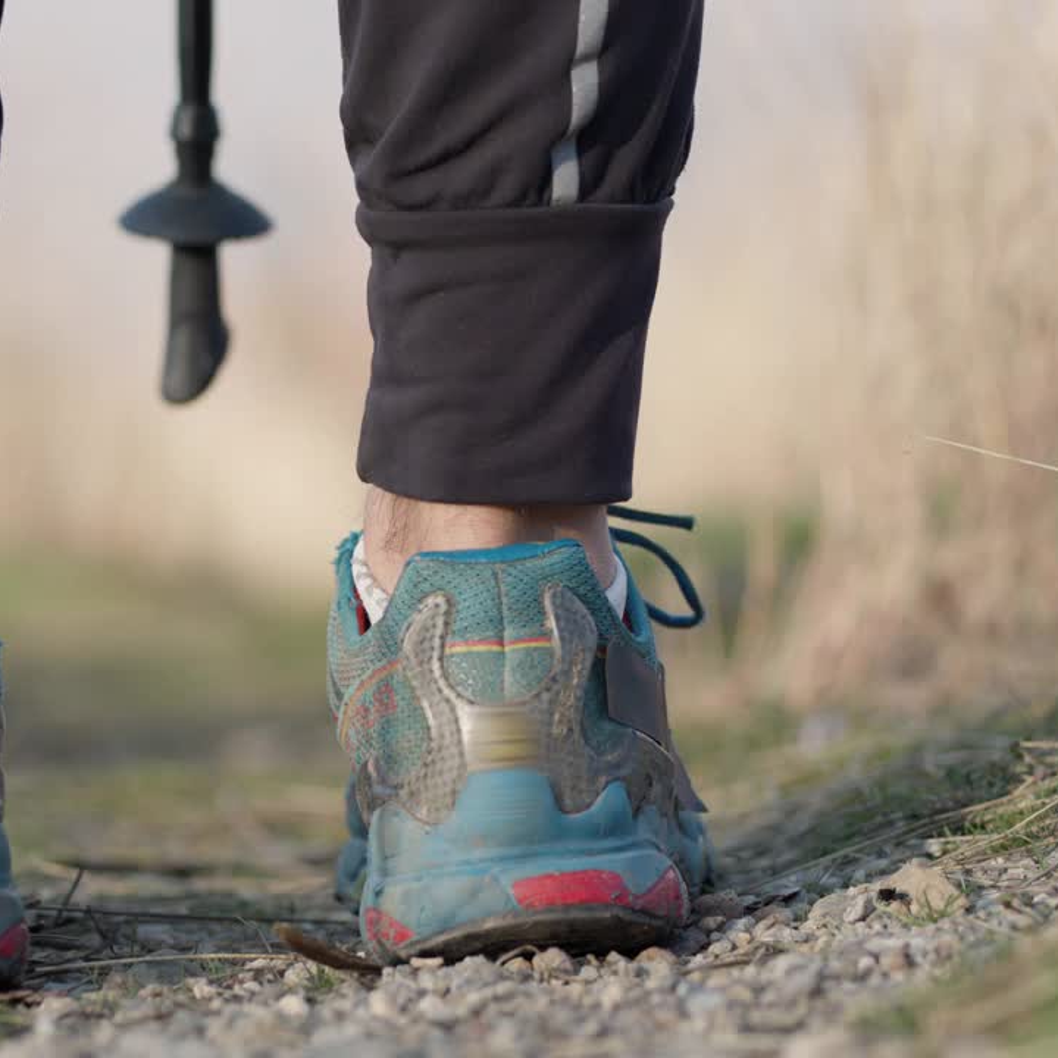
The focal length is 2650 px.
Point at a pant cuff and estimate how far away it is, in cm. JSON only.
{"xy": [509, 350], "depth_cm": 66.3}
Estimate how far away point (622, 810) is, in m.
0.672
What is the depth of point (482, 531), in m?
0.688
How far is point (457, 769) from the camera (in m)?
0.667
